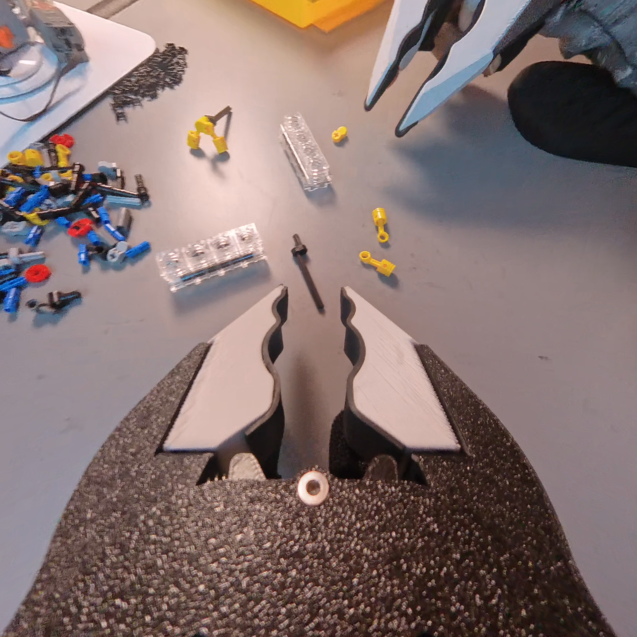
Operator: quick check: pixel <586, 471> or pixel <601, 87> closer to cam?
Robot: That would be pixel <586, 471>.
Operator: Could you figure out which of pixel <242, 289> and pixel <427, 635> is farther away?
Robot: That's pixel <242, 289>.
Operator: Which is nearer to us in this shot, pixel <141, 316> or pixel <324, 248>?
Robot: Should be pixel <141, 316>.
